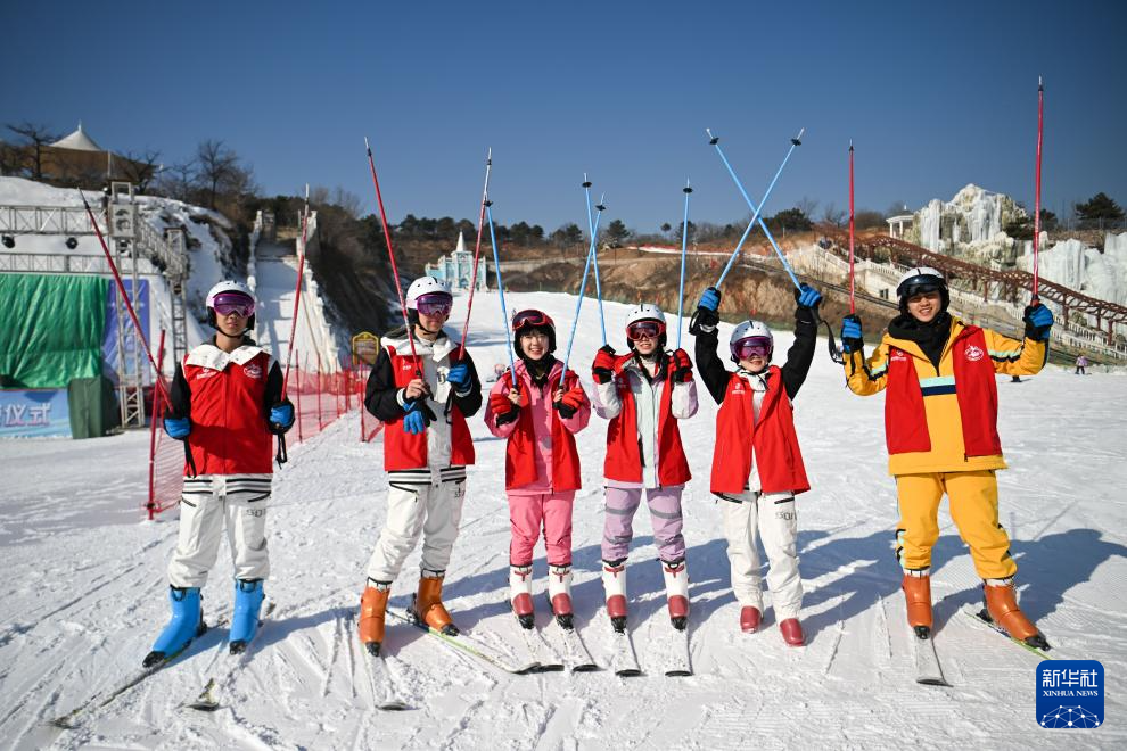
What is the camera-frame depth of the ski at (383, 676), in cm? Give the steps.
Opposite edges: (363, 646), (396, 711)
Physical size parallel to the image plane ≈ 36.4 cm
Apparent size = sqrt((396 - 363)^2 + (711 - 646)^2) = 73 px
Focal length ≈ 680 px
Depth = focal length * physical size / apparent size = 680 * 36.4 / 73 = 339.1 cm
